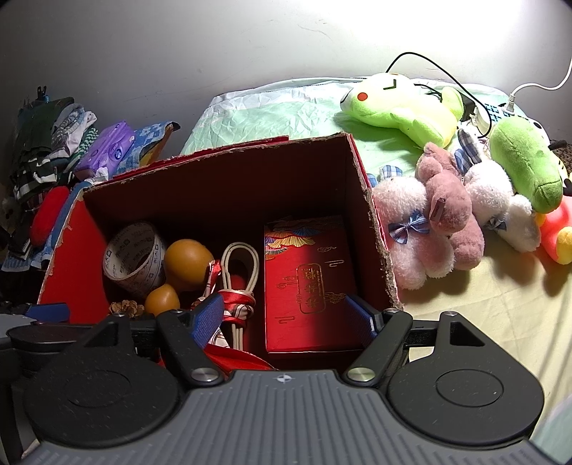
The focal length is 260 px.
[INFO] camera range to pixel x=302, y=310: 21.3 centimeters
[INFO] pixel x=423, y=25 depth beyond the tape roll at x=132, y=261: 8.1 centimeters
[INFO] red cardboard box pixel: x=375, y=233
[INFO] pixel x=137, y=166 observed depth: 47.0 centimeters
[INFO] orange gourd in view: True
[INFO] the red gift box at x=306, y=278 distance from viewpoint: 22.9 centimeters
